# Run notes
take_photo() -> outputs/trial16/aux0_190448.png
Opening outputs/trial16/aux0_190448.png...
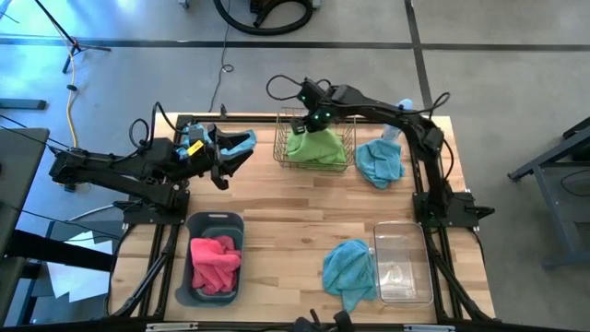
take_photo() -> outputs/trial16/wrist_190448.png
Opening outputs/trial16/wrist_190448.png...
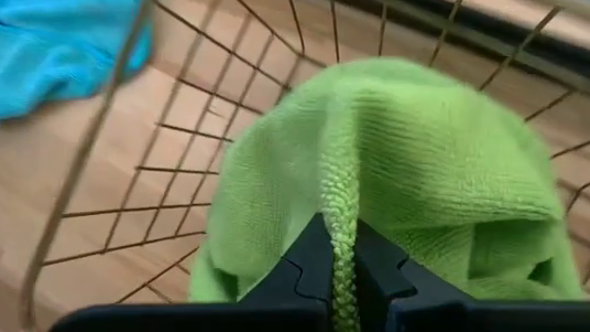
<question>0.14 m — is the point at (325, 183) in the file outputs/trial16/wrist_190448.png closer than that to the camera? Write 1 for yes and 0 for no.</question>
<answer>1</answer>
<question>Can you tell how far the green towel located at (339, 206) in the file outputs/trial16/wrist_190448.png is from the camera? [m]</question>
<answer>0.088</answer>
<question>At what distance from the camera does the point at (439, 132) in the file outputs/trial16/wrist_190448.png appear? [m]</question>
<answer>0.106</answer>
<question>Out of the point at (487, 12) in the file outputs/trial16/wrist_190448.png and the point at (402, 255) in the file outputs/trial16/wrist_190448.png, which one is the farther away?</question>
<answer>point at (487, 12) in the file outputs/trial16/wrist_190448.png</answer>
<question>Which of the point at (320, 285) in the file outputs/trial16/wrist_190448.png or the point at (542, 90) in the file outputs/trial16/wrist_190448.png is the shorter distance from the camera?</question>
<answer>point at (320, 285) in the file outputs/trial16/wrist_190448.png</answer>
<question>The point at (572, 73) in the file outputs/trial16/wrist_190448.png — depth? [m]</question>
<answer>0.205</answer>
